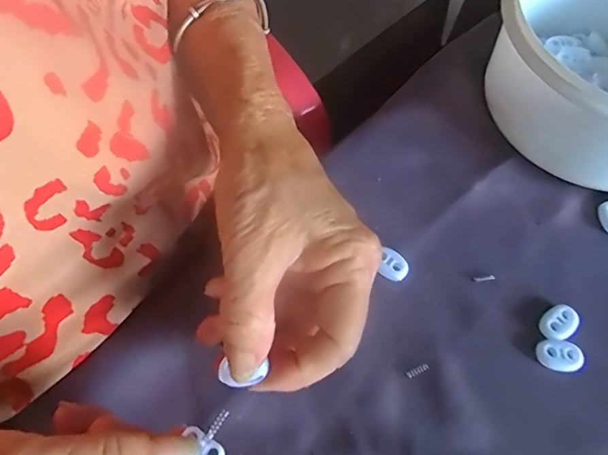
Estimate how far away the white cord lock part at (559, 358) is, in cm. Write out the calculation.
Opposite edges: (535, 354), (584, 358)
Physical size ≈ 2.5 cm
Size in pixels = sqrt((584 - 535)^2 + (358 - 354)^2) = 49 px
Focal length ≈ 480 px
Depth = focal length * physical size / size in pixels = 480 * 2.5 / 49 = 24.5 cm
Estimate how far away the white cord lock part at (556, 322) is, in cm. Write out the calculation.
Opposite edges: (538, 323), (579, 323)
Physical size ≈ 2.2 cm
Size in pixels = 579 - 538 = 41 px
Depth = focal length * physical size / size in pixels = 480 * 2.2 / 41 = 25.8 cm
